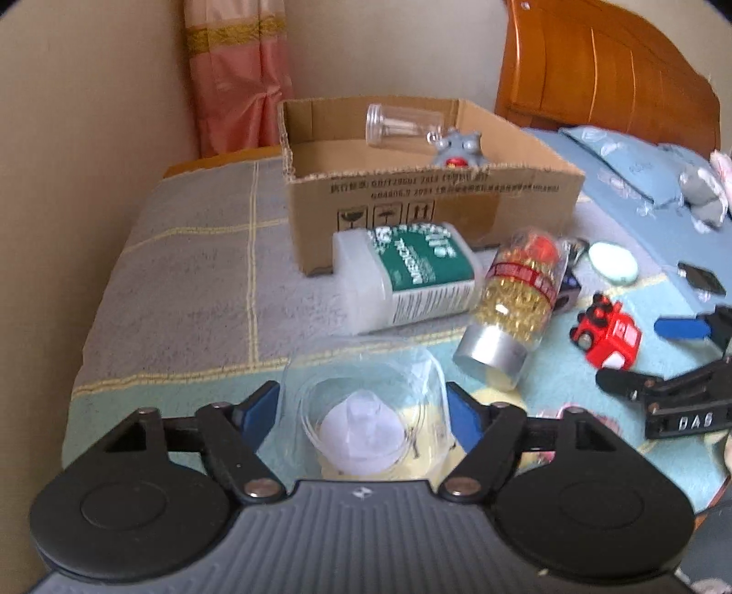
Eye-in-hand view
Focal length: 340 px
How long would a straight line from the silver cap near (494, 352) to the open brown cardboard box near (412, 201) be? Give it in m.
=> 0.12
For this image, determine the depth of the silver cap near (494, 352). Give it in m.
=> 0.16
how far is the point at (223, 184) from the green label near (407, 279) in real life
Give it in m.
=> 0.27
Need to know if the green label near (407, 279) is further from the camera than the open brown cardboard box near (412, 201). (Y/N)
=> N
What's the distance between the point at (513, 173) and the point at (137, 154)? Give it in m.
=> 0.49
